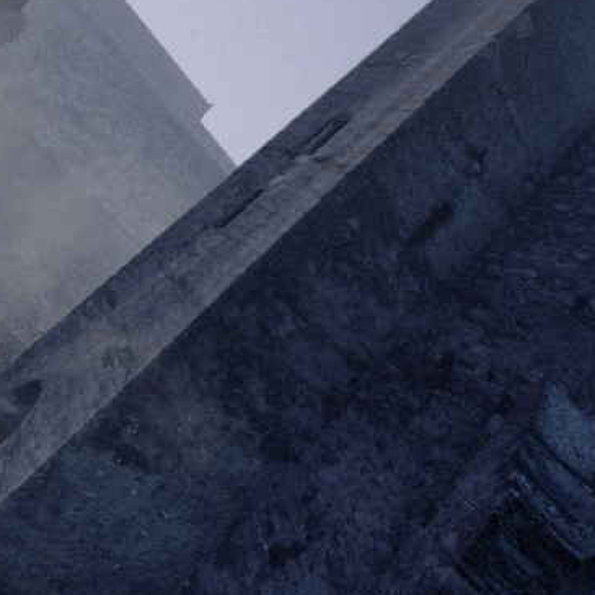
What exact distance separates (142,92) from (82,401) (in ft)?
85.7

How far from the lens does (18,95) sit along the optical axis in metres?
22.0

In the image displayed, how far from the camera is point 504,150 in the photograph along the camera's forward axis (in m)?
7.03

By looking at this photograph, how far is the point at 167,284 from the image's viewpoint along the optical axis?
280 inches

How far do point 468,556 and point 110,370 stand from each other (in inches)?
165

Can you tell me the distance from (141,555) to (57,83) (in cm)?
2323

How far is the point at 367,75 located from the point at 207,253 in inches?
163

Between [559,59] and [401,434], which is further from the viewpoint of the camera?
[559,59]

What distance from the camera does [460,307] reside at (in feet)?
23.1

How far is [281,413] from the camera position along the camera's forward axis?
22.2ft

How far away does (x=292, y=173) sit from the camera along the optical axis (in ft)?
23.7

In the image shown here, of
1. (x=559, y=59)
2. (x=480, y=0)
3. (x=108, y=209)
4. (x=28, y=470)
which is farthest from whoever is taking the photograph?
(x=108, y=209)

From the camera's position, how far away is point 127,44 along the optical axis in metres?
37.5

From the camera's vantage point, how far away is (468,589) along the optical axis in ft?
13.3

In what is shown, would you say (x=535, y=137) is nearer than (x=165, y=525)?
No

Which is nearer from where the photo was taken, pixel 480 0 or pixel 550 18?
pixel 550 18

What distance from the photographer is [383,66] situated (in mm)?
8191

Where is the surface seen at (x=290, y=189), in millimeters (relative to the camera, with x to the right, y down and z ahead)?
(-74, -1462, 6846)

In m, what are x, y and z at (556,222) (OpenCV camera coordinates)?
(3.66, -1.07, 6.96)

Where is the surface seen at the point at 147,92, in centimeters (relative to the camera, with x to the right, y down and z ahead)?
(-829, -1155, 2861)

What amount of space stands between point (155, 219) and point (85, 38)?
32.6 ft

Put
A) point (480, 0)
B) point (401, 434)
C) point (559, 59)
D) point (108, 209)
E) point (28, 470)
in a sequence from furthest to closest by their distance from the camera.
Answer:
point (108, 209) → point (480, 0) → point (559, 59) → point (401, 434) → point (28, 470)

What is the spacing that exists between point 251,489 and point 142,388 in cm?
205
